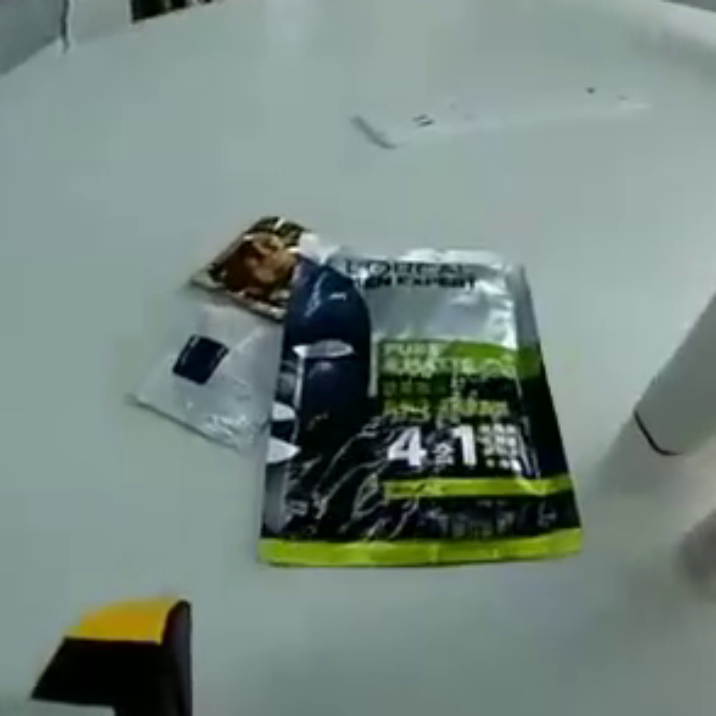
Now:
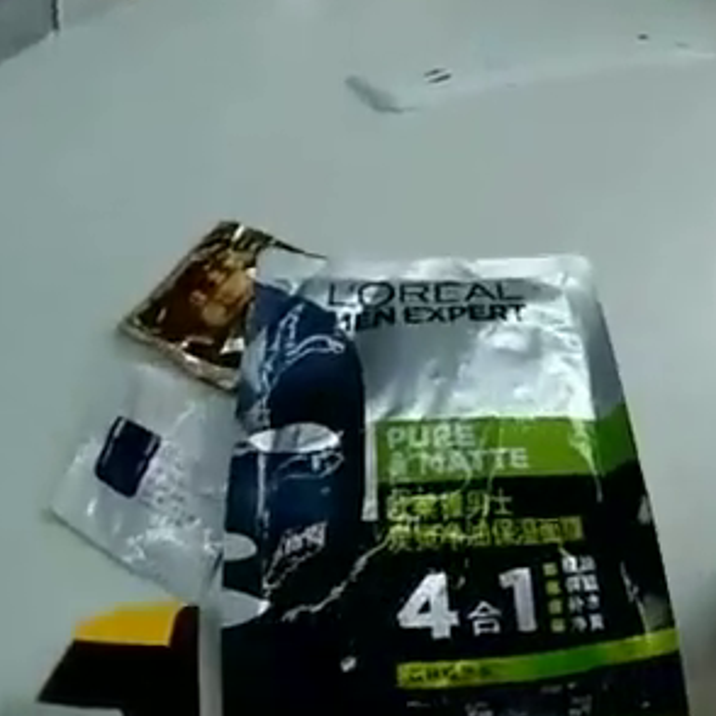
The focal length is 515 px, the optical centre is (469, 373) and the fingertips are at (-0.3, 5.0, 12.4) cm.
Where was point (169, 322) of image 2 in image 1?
[230, 278]
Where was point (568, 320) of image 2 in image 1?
[504, 290]
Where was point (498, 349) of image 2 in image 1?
[457, 304]
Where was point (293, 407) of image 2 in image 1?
[322, 331]
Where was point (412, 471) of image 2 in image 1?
[400, 368]
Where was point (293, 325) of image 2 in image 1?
[322, 283]
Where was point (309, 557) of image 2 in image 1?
[330, 420]
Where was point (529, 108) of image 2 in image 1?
[492, 149]
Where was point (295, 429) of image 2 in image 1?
[324, 343]
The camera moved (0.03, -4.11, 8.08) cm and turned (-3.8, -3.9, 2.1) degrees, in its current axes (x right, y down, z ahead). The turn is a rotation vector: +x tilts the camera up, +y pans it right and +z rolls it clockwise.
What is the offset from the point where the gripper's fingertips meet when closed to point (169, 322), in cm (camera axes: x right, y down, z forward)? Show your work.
Same point in image 1: (230, 278)
Lens distortion: too large to triangulate
Depth by eye: about 15.8 cm
Right of the camera: about -10.5 cm
Down from the camera: about -1.8 cm
Offset = (right, down, depth) - fingertips = (-10.5, -1.8, 15.8) - (-0.3, 5.0, 12.4) = (-10.2, -6.8, 3.4) cm
Would closing now pinch that exact spot? no
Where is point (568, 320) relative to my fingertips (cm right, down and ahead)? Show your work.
Same point in image 1: (504, 290)
Lens distortion: small
With the camera's turn undone = (504, 290) rotated by (3.8, 3.9, -2.1) degrees = (536, 252)
Parallax in y = 252 - 320 = -68 px
Pixels from centre = 252 - 373 = -121 px
Depth = (focal length * move down - pixels from centre * move ahead) / parallax = (515 * (-4.11) - (-121) * 8.08) / (-68) = (-2116.65 - (-977.68)) / (-68) = -1138.97 / (-68) = 16.7 cm
Right of the camera = (x - centre x) * depth / focal length = (568 - 469) * 16.7 / 515 = 3.2 cm
Down from the camera = (y - centre y) * depth / focal length = (320 - 373) * 16.7 / 515 = -1.7 cm
Offset = (right, down, depth) - fingertips = (3.2, -1.7, 16.7) - (-0.3, 5.0, 12.4) = (3.5, -6.7, 4.3) cm
Would closing now pinch that exact spot? no
